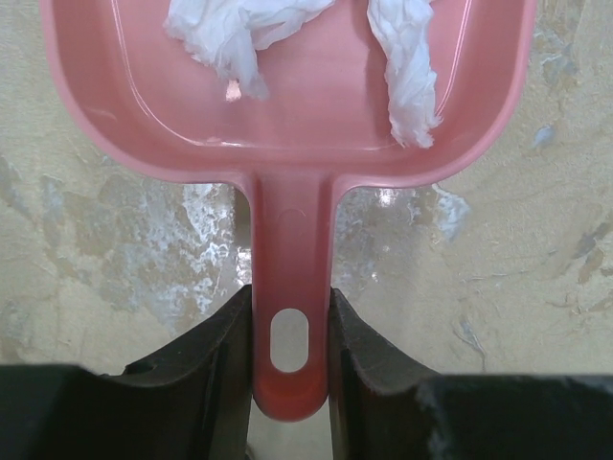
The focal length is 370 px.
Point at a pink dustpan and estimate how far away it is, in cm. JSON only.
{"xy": [309, 144], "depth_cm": 13.8}
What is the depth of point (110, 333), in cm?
18.3
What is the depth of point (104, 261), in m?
0.17
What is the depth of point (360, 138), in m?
0.14
